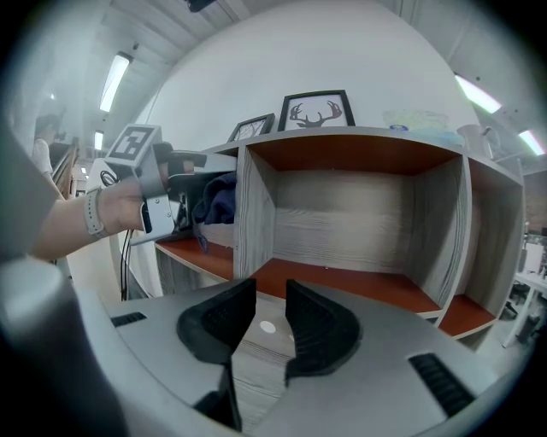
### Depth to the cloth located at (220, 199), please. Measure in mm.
Maybe 157 millimeters.

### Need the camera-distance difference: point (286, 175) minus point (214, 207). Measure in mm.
Roughly 122 millimeters.

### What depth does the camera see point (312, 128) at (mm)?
It's roughly 130 millimeters from the lens.

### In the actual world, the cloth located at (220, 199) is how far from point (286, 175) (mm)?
It's about 172 millimeters.

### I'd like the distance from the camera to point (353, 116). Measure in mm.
About 210 millimeters.

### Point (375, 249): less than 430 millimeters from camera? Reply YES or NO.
YES

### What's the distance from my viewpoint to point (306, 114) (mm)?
Its depth is about 233 millimeters.

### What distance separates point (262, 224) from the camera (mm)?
Roughly 238 millimeters.

